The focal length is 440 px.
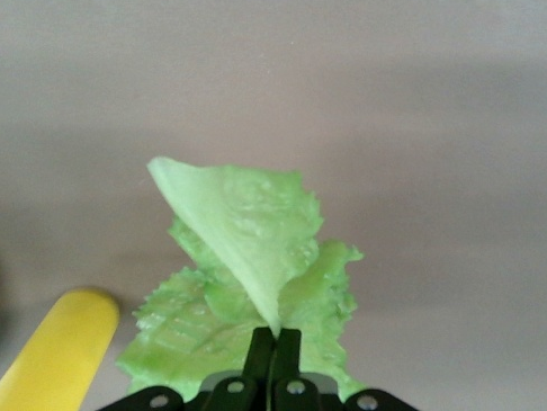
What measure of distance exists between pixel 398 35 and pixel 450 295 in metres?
0.19

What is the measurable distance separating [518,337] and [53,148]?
0.37 meters

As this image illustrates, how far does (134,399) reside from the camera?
0.374ft

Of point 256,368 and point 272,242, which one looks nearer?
point 256,368

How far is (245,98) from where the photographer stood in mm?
263

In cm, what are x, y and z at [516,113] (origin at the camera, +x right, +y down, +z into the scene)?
(15.5, -5.9, 26.4)

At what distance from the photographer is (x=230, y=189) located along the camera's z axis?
160 mm

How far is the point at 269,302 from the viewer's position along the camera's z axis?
163 mm

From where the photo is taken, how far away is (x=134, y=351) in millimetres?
181

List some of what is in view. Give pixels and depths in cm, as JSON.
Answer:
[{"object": "leaf", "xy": [243, 264], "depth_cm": 16.0}]

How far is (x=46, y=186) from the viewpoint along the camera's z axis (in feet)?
0.95

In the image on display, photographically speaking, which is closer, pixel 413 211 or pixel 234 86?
pixel 234 86

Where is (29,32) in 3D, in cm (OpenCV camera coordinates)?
(-13.6, -9.7, 25.1)

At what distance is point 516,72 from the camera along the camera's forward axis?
254 millimetres

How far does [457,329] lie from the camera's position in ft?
1.09

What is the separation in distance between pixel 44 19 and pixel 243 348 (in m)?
0.21

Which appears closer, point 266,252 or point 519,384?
point 266,252
